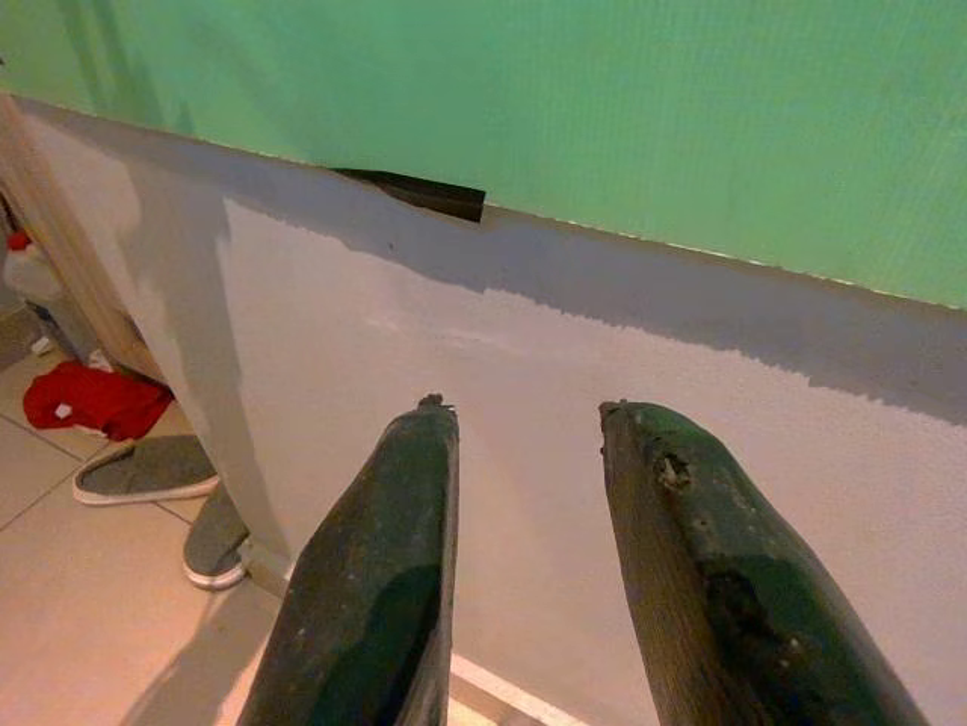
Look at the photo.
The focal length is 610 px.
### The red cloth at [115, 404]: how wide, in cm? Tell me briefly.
My estimate is 9.6 cm.

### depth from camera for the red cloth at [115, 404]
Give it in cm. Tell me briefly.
97.7 cm.

